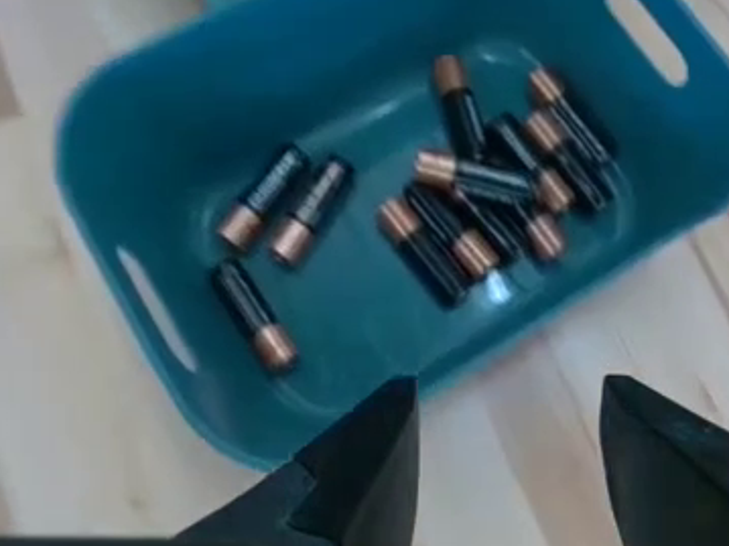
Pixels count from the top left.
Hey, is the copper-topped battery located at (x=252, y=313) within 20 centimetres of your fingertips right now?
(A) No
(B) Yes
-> B
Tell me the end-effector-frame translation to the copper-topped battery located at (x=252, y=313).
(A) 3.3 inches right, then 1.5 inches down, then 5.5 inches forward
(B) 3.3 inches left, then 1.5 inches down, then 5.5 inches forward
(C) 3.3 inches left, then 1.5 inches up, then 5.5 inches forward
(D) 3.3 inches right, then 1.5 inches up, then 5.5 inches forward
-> B
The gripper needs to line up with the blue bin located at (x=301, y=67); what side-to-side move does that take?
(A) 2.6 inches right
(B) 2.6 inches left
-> B
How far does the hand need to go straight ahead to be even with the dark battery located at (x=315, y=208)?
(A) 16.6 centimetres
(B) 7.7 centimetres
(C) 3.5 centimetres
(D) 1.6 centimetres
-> A
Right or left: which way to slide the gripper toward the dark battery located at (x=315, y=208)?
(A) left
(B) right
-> A
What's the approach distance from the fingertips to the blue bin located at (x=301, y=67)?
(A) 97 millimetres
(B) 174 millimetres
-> B
